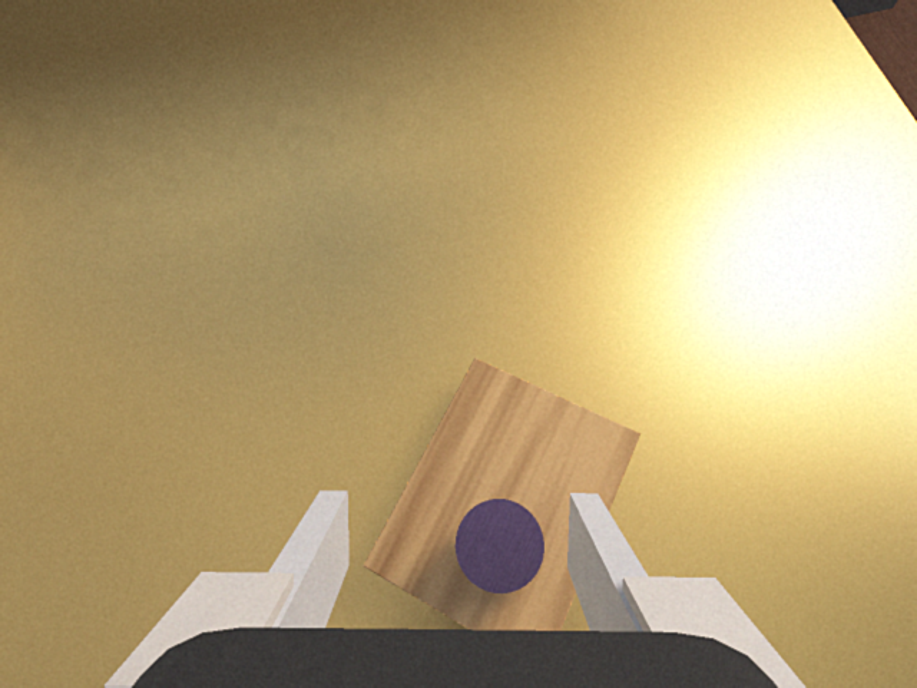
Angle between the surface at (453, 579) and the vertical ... 90 deg
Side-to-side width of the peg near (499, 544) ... 3.0 centimeters
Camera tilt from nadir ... 23 deg
